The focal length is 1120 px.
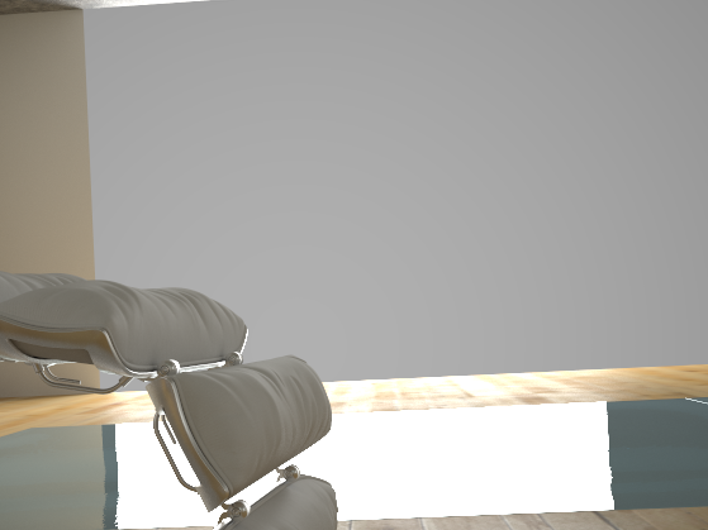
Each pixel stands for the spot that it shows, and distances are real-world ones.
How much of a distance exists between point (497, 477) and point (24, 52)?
5.61 m

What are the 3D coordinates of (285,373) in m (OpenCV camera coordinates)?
(-0.08, 0.13, 1.30)

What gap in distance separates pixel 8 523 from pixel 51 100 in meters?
5.42

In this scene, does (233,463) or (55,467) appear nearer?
(233,463)

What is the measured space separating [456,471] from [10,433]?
7.37ft

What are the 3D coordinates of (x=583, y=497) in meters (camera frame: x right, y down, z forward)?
(0.42, 0.43, 2.07)

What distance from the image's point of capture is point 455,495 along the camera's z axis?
217 cm

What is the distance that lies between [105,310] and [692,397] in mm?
3659

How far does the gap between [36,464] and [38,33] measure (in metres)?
4.71

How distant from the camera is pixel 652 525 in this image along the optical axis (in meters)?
1.77

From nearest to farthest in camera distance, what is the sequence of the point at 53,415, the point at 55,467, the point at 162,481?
the point at 162,481 → the point at 55,467 → the point at 53,415

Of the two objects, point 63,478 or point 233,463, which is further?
point 63,478

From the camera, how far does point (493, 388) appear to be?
548cm

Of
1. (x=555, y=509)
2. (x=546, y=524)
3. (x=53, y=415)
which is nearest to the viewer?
(x=546, y=524)

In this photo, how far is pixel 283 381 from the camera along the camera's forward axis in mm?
1258

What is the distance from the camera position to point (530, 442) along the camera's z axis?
120 inches

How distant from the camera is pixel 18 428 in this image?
4393 millimetres

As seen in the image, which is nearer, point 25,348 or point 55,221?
point 25,348

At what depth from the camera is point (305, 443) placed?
1.33 meters

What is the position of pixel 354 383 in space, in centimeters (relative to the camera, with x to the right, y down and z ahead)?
(0, 70, 661)

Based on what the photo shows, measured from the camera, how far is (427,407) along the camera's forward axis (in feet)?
14.6

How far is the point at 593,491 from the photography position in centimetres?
214

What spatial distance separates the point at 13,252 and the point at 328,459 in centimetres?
474
